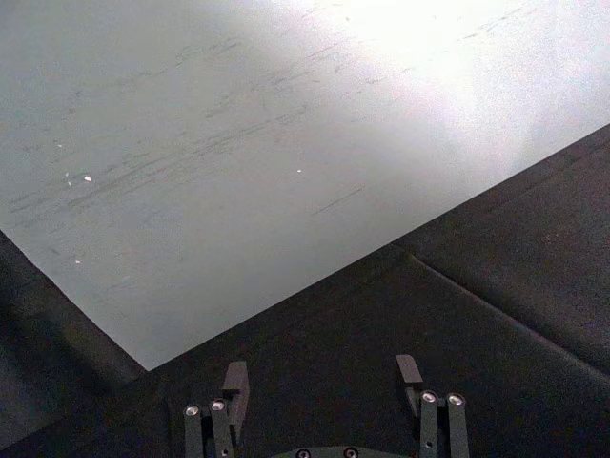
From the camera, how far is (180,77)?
586 millimetres

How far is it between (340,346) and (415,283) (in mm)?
97

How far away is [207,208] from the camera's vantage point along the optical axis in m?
0.658

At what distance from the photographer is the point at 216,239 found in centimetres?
68.0

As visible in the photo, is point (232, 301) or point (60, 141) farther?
point (232, 301)

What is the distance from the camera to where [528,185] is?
0.443 metres

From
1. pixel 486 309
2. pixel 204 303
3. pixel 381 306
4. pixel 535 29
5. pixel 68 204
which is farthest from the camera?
pixel 535 29

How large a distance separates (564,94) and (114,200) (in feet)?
3.162

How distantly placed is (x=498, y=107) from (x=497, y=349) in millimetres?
679

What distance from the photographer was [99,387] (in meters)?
0.562

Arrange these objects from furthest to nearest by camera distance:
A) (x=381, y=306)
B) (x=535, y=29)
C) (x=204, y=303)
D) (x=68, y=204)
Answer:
(x=535, y=29)
(x=204, y=303)
(x=68, y=204)
(x=381, y=306)

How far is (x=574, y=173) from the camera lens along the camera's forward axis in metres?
0.433

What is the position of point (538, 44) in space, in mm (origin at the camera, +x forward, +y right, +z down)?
(780, 488, -375)

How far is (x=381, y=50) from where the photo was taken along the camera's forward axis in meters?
0.677

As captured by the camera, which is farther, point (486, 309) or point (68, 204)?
point (68, 204)

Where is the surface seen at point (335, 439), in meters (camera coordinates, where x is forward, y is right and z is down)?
(0.261, 0.021, 0.151)

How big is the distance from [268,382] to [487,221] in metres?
0.283

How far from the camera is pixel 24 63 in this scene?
0.521m

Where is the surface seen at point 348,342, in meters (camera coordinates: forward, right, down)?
(0.334, 0.037, 0.105)

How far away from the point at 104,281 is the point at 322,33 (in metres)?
0.562

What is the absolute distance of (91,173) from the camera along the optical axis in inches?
23.04

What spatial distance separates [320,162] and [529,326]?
0.483 metres
